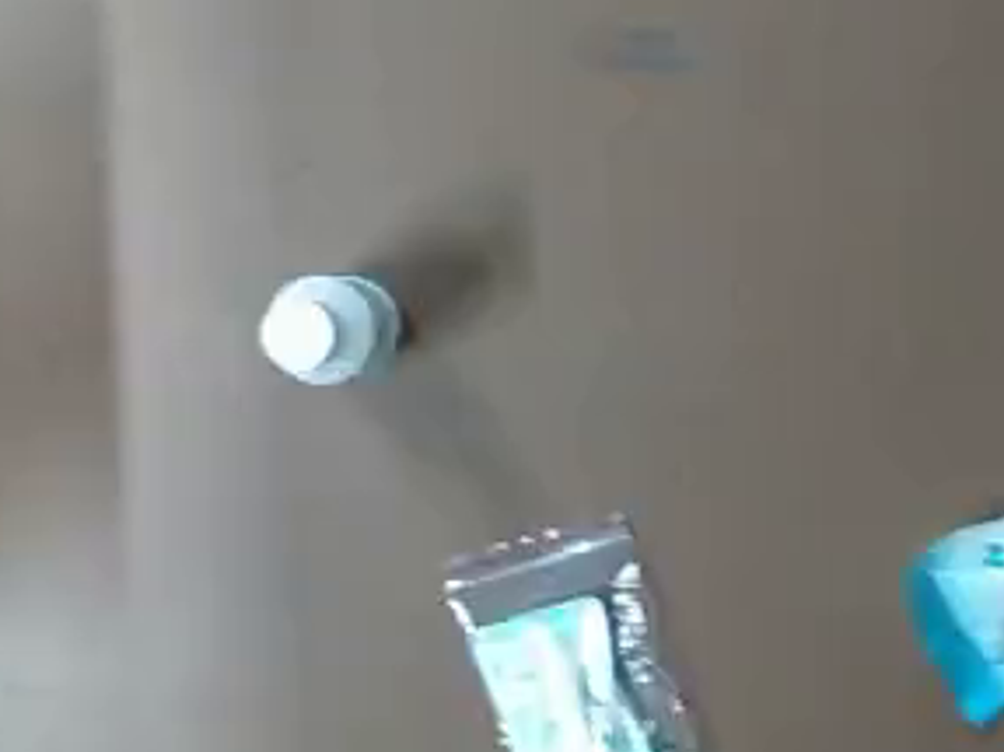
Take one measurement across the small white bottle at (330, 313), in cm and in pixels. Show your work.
True size ~ 4.6 cm
Edges: (330, 274), (330, 382)
Apparent size = 382 - 274 = 108 px
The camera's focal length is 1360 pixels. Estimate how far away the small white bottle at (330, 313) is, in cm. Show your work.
Distance from the camera = focal length * true size / apparent size = 1360 * 4.6 / 108 = 57.9 cm
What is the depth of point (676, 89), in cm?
60.7
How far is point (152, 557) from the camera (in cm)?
65.4
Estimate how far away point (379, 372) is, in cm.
63.3
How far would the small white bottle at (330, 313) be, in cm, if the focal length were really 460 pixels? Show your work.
Distance from the camera = focal length * true size / apparent size = 460 * 4.6 / 108 = 19.6 cm
